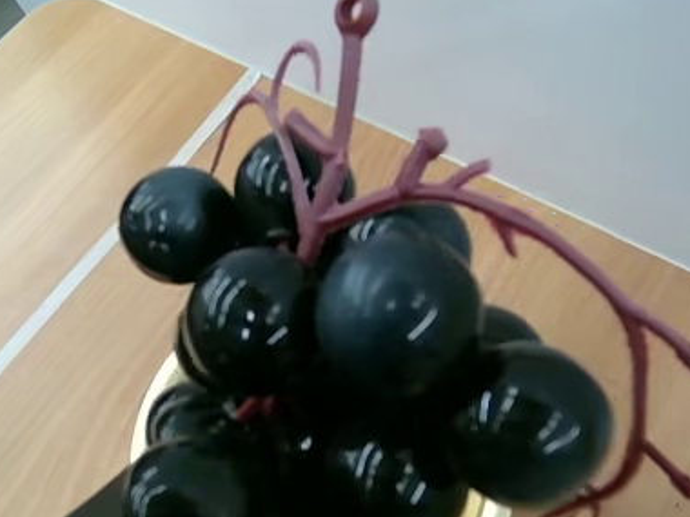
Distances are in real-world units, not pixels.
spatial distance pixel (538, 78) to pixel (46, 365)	32 cm
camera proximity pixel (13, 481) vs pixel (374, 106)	pixel (13, 481)
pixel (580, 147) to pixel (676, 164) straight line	5 cm
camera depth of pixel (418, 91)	41 cm
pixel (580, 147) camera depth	37 cm
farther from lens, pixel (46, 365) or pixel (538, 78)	pixel (46, 365)
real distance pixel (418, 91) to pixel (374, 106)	5 cm
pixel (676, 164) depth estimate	34 cm
